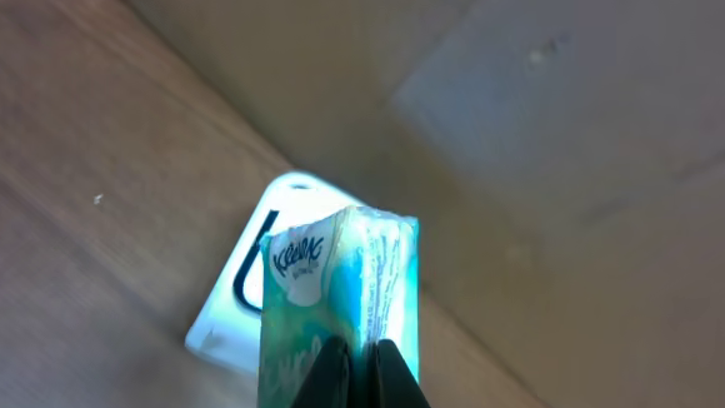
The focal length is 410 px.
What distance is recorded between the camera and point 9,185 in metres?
0.27

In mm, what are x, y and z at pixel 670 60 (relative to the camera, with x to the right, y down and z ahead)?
(140, -65, 179)

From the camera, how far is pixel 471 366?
37.2cm

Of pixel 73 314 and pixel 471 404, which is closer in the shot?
pixel 73 314

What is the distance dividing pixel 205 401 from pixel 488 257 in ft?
0.75

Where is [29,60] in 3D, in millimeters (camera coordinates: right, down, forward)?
(-246, -106, 305)

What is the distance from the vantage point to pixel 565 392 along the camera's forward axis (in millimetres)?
376

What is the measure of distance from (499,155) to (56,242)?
0.29 m

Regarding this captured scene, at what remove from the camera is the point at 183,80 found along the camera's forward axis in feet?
1.17

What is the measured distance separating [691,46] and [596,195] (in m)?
0.09

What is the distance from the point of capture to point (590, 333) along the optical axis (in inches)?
12.32

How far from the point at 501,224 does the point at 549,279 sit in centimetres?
5.8

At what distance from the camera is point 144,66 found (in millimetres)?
346

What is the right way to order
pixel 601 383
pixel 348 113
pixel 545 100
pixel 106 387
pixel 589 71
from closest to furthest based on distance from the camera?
pixel 589 71 < pixel 545 100 < pixel 106 387 < pixel 348 113 < pixel 601 383

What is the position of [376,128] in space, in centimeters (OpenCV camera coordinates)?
(1.1, -5.8, 31.0)

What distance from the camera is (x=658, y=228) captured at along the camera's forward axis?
9.06 inches

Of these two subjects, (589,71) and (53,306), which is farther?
(53,306)

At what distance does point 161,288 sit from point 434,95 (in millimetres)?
228

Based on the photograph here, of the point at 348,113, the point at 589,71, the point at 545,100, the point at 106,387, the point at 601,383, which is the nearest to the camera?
the point at 589,71

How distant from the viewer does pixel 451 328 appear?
1.243ft

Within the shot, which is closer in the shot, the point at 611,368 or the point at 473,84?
the point at 473,84

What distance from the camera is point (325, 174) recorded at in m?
0.38

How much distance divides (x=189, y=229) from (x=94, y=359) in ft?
0.34
